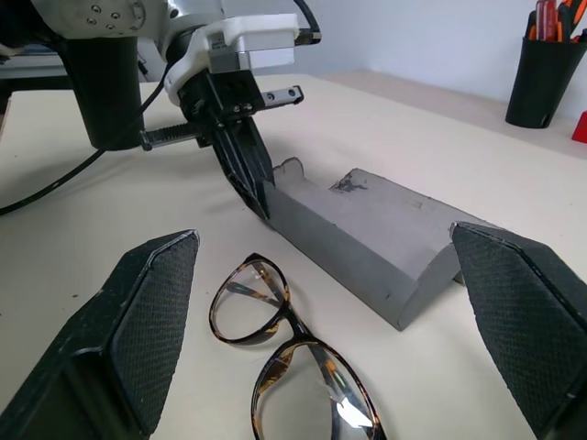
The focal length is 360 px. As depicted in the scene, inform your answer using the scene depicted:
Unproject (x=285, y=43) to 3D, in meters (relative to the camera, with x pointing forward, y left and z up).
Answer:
(0.199, 0.000, 0.098)

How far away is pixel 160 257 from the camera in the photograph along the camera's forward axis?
7.6 centimetres

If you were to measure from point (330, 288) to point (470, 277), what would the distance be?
13.0 centimetres

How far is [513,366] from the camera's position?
0.07 metres

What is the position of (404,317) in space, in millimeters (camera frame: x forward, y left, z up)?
(183, -60, -51)

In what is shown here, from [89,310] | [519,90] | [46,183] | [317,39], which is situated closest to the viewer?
[89,310]

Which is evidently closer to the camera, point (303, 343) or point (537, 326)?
point (537, 326)

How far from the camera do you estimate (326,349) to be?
16.0 cm

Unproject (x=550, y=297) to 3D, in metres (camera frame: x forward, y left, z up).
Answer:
(0.063, -0.047, -0.014)

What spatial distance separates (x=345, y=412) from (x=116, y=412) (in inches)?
4.50

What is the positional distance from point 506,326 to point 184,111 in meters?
0.24

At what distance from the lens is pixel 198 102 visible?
24.6 cm

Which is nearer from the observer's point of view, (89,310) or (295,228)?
(89,310)

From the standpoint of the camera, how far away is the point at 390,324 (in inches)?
7.55

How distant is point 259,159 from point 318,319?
0.13 meters

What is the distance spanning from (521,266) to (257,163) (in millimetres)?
210

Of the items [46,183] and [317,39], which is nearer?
[317,39]

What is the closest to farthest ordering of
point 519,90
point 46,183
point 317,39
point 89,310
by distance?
1. point 89,310
2. point 317,39
3. point 46,183
4. point 519,90

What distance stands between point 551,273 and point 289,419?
0.12m

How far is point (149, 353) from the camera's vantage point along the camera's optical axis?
0.224 ft

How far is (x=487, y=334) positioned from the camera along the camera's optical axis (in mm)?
84

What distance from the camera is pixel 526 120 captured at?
0.51 m

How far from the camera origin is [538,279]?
0.07 meters
